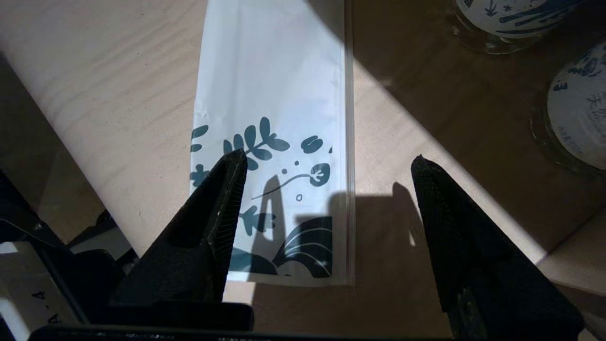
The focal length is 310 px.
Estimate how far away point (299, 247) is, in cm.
18.3
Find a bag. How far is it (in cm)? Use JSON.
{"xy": [275, 94], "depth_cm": 20.7}
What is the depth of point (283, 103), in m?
0.205
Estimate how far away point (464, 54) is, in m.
0.194
